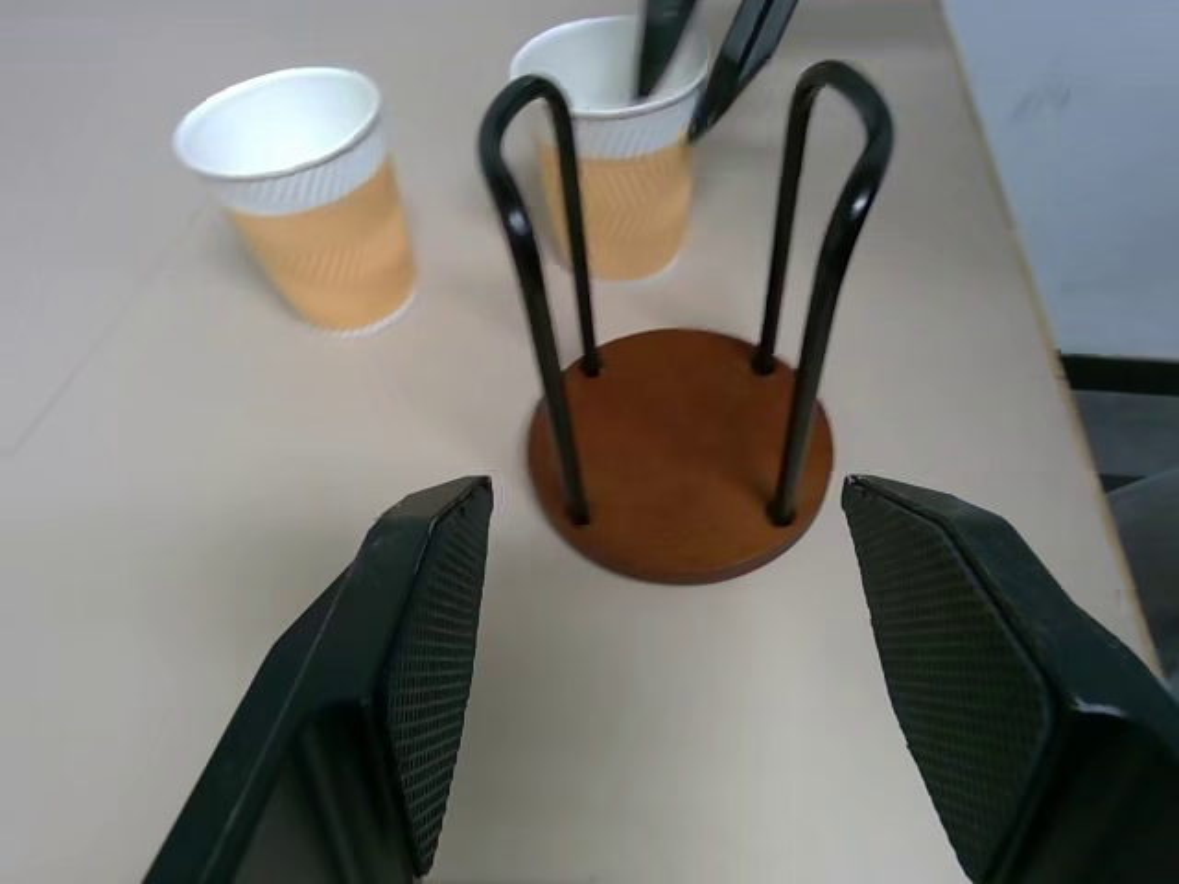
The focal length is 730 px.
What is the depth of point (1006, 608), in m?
0.066
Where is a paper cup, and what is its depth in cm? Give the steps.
Position in the image: (288, 146)
Edges: (246, 81), (409, 297)
Span in pixels = √((409 − 246)² + (297 − 81)²) = 271 px
True span ≈ 10.4 cm
Distance = focal length × true span ÷ span in pixels = 730 × 10.4 ÷ 271 = 28.0 cm
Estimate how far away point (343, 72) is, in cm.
27.6
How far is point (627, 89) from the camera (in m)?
0.287
